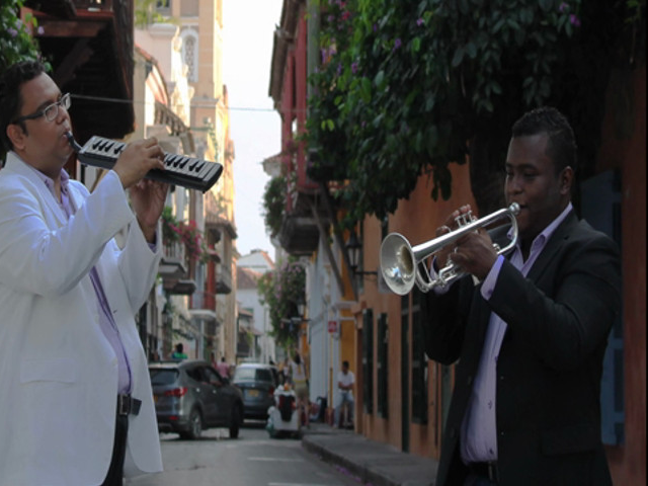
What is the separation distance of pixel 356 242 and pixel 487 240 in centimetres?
2087

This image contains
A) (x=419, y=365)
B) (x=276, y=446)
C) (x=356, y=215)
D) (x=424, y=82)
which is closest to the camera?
(x=424, y=82)

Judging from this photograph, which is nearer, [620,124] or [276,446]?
[620,124]

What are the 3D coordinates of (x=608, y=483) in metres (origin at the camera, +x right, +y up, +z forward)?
(0.74, -0.63, 3.35)

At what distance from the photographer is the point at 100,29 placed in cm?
1685

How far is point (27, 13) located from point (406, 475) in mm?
6510

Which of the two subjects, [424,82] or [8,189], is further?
[424,82]

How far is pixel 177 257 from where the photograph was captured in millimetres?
42954

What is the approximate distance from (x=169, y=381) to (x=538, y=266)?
20817mm

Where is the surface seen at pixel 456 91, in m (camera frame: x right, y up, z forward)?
(0.94, 1.07, 9.05)

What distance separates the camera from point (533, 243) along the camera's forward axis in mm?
3582

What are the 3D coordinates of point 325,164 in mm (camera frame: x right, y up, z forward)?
(24, 1245, 20199)

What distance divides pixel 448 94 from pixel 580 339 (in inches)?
235

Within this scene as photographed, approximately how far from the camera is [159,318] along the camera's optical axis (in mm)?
51744

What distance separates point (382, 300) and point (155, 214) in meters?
19.7

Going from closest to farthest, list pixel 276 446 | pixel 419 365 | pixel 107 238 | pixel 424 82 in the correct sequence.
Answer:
1. pixel 107 238
2. pixel 424 82
3. pixel 419 365
4. pixel 276 446

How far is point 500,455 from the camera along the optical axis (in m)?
3.35

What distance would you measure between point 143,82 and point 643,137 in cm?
3351

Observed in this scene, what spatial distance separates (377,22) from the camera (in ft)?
32.7

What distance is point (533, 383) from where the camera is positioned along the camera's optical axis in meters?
3.34

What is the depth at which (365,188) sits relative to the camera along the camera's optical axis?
1152cm

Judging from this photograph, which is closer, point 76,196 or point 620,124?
point 76,196

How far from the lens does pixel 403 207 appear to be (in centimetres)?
1985
